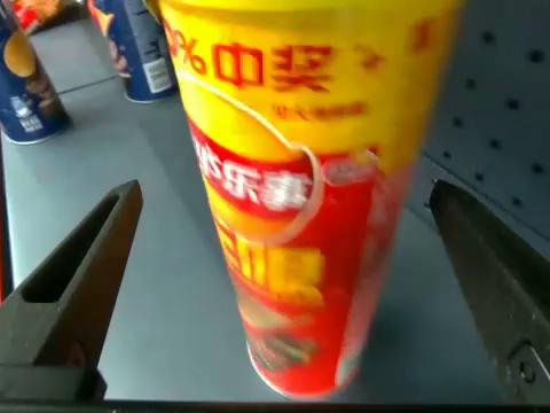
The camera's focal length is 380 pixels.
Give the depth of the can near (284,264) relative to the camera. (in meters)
0.113
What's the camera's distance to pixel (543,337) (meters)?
0.077
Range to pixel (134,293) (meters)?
0.257
